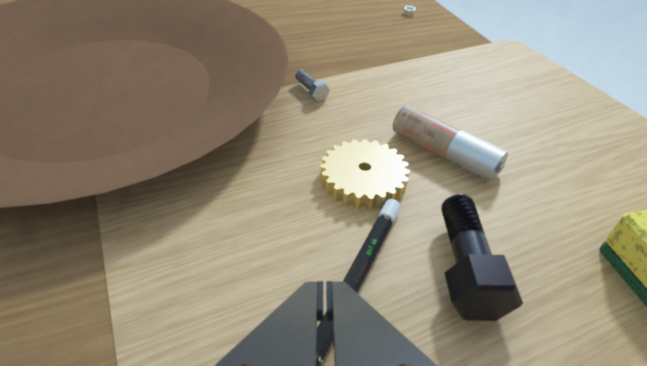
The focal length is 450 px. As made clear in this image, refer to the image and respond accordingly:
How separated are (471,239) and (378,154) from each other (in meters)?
0.077

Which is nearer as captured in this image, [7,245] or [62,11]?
[7,245]

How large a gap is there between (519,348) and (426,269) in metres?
0.048

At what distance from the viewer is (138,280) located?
0.196m

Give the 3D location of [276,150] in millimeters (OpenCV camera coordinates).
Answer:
(-27, -19, 263)

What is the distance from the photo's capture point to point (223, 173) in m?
0.247

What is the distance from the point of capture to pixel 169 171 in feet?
0.810

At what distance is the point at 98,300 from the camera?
189mm

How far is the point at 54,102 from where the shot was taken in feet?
0.934

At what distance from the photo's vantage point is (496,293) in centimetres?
17.1

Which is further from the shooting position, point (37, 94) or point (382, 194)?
point (37, 94)

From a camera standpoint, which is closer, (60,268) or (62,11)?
(60,268)

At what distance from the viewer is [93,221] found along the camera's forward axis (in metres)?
0.220

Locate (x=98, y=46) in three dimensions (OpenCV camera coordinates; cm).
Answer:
(-16.9, -10.3, 33.9)

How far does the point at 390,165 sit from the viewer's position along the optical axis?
242mm

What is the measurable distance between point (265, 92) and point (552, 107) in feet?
0.634

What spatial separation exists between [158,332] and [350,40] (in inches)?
10.77
